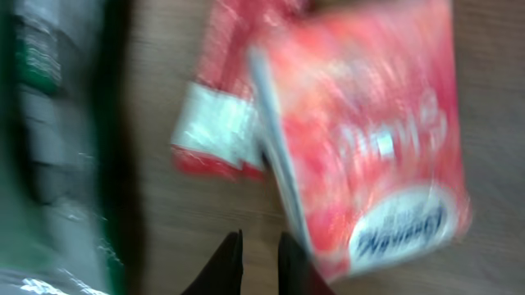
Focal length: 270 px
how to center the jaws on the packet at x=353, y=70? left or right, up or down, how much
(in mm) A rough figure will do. 25 millimetres to the right; 60 millimetres up.
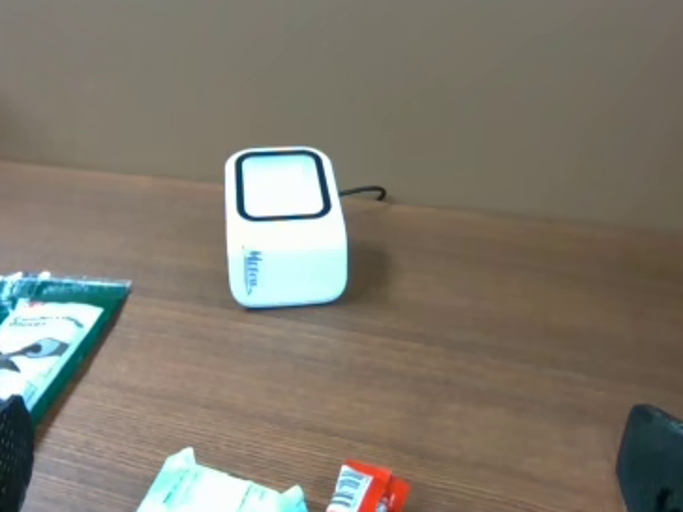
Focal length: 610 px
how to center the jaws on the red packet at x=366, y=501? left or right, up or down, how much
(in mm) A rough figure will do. 17 millimetres to the right; 158 millimetres down.
